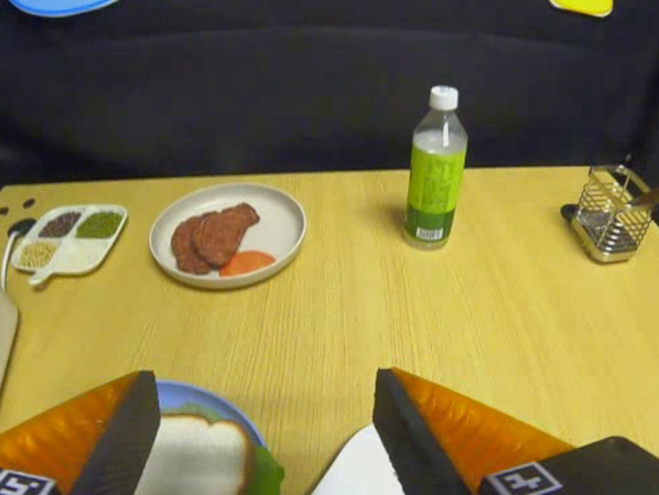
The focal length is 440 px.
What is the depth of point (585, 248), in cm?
46.0
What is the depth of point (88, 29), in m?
0.61
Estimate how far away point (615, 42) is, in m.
0.57
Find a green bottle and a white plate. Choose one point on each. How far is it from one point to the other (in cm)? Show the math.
Green bottle: pixel (440, 139), depth ≈ 42.3 cm
White plate: pixel (278, 230), depth ≈ 56.6 cm
Difference across the image ≈ 19.7 cm
Depth difference = 56.6 − 42.3 = 14.3 cm
Distance = √(difference across the image² + depth difference²) = √(19.7² + 14.3²) = 24.3 cm
